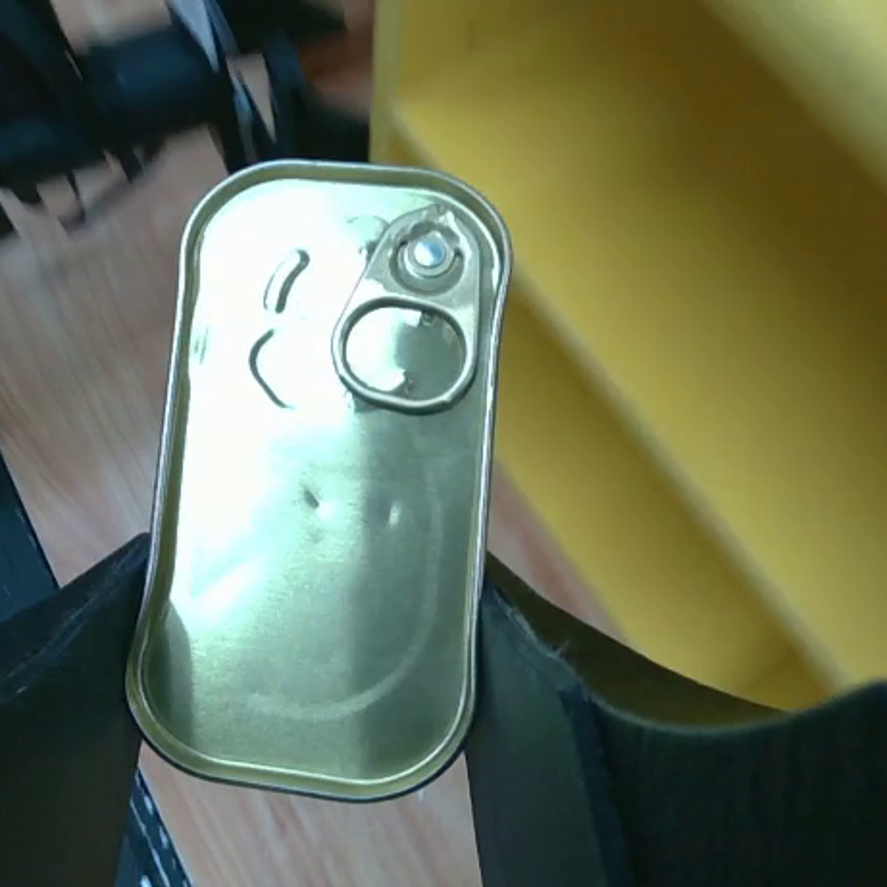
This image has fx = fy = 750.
Operator: Looking at the gold-topped tin, how wide is it? (Unit: meters) Roughly is fine.
Robot: 0.05 m.
Operator: how big is the gold-topped tin lengthwise
(Unit: meters) Roughly is fine.
Robot: 0.10 m.
Operator: Estimate the distance between the camera and the gold-topped tin. (Unit: meters) Roughly is fine.
Robot: 0.12 m.
